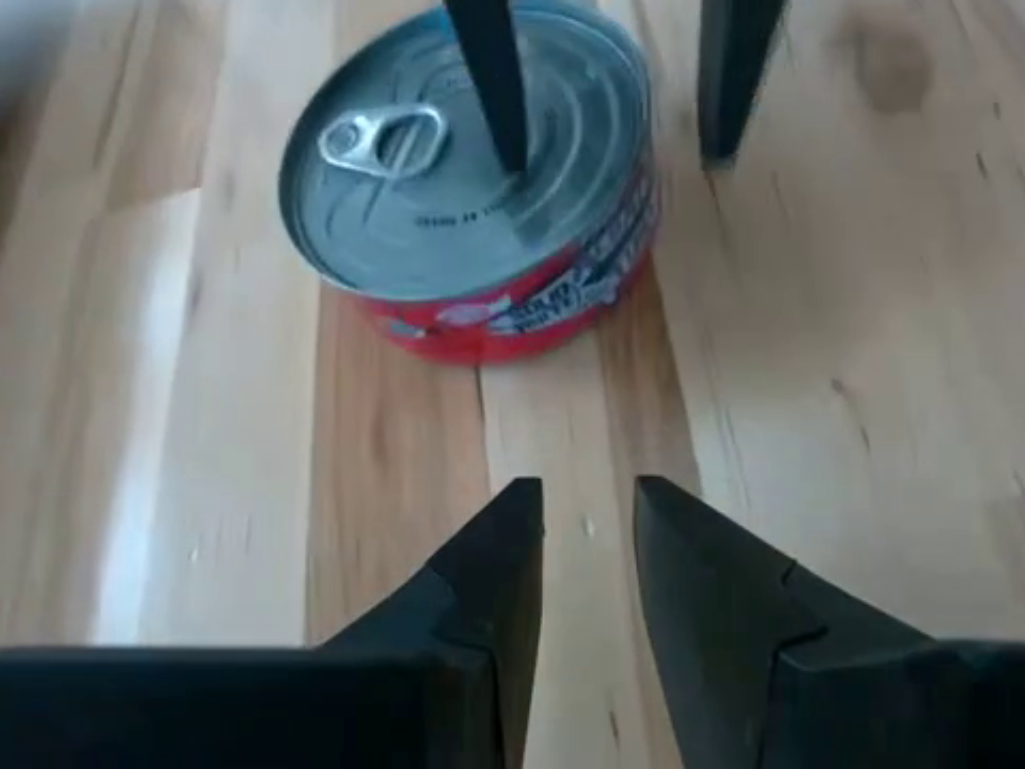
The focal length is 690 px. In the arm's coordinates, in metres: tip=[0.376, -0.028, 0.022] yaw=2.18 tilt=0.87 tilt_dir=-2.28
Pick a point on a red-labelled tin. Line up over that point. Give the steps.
Red-labelled tin: at (468, 203)
Going straight down, the gripper lands at: (628, 559)
Error right in the image: about -0.021 m
Error up in the image: about 0.063 m
Image right, in the arm's axes = (cos(yaw), sin(yaw)) = (cos(2.18), sin(2.18)) = (-0.572, 0.820)
Image up, in the arm's axes = (-sin(yaw), cos(yaw)) = (-0.820, -0.572)
Move = error right * image right + error up * image up = -0.021 * (-0.572, 0.820) + 0.063 * (-0.820, -0.572) = (-0.040, -0.053) m
Target = tip + move = (0.376, -0.028) + (-0.040, -0.053) = (0.336, -0.081) m
Length of the move = sqrt((-0.040)^2 + (-0.053)^2) = 0.066 m
Lined up before moving (within 0.02 m)? 0.066 >= 0.02, so no
